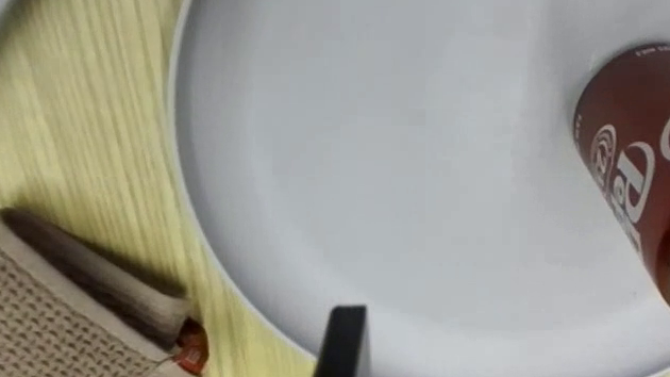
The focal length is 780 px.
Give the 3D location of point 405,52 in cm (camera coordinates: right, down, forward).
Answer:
(2.6, -4.8, 28.1)

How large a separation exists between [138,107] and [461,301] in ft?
0.501

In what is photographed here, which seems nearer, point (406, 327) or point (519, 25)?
point (519, 25)

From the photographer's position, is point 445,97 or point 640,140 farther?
point 445,97

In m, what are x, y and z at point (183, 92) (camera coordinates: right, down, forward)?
(-0.052, -0.033, 0.282)

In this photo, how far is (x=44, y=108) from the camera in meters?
0.303

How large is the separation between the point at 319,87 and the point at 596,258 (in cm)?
13.7

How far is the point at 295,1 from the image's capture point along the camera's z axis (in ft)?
0.897

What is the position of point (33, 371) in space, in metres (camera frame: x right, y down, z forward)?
(-0.116, 0.072, 0.316)

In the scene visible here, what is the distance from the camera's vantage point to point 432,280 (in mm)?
329

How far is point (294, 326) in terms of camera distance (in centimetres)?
33.2

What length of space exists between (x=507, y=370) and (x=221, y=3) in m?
0.204

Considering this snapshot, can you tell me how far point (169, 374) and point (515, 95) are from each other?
0.180 m

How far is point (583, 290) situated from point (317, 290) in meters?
0.116

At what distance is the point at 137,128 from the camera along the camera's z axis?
0.305 m

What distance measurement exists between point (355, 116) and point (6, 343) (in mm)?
159

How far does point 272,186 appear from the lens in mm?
307

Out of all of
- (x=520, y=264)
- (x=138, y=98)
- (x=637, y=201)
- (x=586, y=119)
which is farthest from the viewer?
(x=520, y=264)

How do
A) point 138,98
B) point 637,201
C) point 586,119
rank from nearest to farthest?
1. point 637,201
2. point 586,119
3. point 138,98

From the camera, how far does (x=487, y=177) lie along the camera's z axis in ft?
0.995

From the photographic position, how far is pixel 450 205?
310 mm

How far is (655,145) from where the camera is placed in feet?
0.723

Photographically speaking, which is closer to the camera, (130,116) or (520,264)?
(130,116)
